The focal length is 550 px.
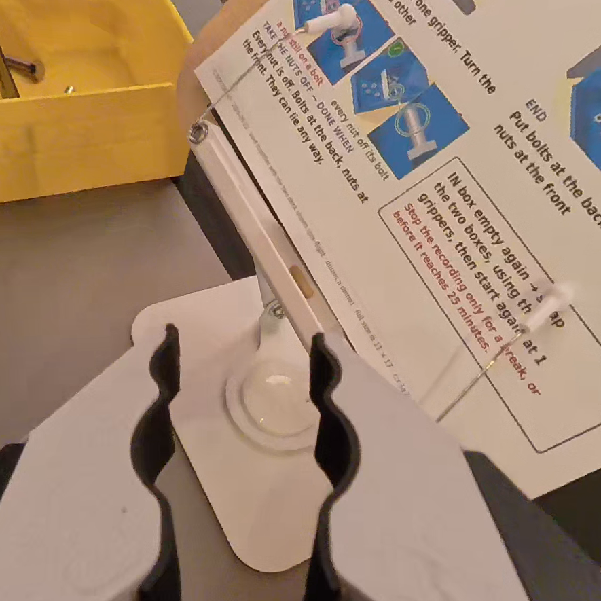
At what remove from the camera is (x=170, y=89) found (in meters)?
0.438

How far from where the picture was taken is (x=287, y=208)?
282mm

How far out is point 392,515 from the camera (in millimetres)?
78

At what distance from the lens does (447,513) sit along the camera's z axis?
0.080 m

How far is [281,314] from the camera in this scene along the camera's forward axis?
1.440 ft

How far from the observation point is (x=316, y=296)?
0.270 m

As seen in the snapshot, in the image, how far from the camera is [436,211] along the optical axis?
0.258m

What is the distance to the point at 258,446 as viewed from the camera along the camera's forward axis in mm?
388
